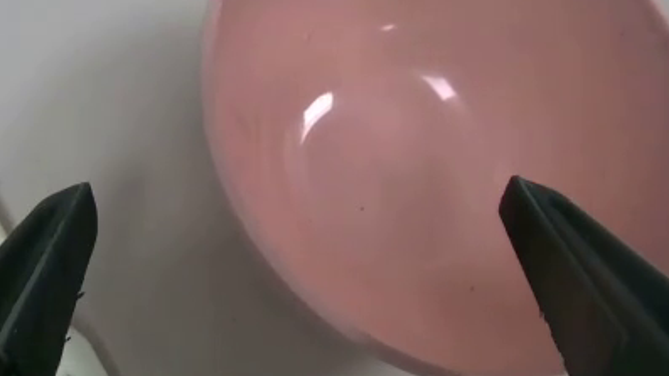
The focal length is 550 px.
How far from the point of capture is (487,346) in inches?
5.86

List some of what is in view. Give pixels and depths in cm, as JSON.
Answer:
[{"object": "pink bowl", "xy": [465, 134], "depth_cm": 23.1}]

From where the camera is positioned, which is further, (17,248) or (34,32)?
(34,32)

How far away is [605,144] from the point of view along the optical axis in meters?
0.199

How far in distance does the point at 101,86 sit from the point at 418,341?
0.488 feet

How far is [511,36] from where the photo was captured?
0.742 ft

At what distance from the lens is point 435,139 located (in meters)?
0.231

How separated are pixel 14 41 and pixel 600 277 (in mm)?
207

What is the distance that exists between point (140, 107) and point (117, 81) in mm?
14

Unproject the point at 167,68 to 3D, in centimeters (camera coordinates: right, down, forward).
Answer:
(-6.7, -4.8, 21.6)

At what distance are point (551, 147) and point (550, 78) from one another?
2.7 centimetres

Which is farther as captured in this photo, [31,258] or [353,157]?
[353,157]

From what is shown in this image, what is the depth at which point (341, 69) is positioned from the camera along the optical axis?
0.716ft

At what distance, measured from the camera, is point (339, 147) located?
0.215 meters

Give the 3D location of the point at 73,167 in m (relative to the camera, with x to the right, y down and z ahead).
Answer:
(-0.095, -0.008, 0.191)

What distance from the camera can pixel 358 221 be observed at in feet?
0.681

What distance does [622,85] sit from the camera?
0.657 ft
